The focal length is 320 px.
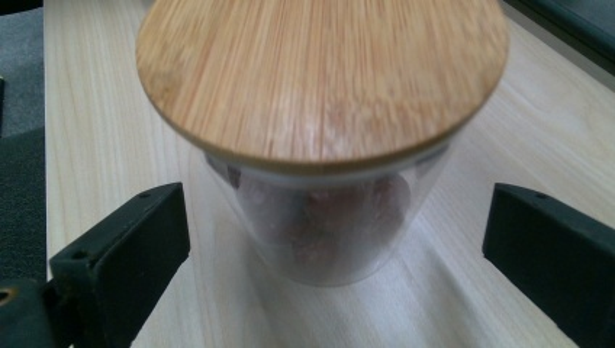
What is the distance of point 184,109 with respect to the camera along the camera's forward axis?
1.85 inches

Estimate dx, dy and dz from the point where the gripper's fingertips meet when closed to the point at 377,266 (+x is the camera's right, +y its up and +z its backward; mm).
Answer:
(16, -26, 0)

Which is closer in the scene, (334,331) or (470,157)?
(334,331)

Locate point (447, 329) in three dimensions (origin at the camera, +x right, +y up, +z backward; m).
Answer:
(0.048, -0.053, -0.107)

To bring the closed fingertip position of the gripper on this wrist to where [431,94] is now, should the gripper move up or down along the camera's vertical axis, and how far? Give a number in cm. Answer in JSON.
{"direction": "up", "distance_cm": 1.8}

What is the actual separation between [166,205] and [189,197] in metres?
0.067

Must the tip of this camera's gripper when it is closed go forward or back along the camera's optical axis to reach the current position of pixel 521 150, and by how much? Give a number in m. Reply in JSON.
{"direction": "forward", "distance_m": 0.030}

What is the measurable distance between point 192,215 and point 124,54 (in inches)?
5.01

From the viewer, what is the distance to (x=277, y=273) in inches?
4.72

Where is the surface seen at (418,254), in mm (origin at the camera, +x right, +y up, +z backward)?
(43, -31, -121)

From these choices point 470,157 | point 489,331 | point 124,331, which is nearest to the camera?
point 124,331

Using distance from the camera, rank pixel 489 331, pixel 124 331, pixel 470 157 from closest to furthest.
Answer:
pixel 124 331 → pixel 489 331 → pixel 470 157

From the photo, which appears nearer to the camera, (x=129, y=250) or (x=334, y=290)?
(x=129, y=250)

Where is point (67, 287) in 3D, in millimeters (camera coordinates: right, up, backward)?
(-41, -19, -53)

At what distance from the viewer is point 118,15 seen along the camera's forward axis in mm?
217

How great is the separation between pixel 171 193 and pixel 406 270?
0.287 feet

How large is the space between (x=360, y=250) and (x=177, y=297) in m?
0.074

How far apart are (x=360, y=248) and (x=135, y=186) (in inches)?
4.33

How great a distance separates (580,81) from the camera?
0.161m

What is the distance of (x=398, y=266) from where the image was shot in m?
0.119

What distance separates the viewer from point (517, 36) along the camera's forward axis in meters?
0.182

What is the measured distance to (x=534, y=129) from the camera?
0.148m

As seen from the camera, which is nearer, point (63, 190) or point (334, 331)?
point (334, 331)

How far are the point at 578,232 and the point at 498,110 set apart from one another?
111 mm

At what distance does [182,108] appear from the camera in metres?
0.047

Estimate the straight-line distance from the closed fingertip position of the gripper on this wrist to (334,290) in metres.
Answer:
0.037

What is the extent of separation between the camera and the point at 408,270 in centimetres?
11.8
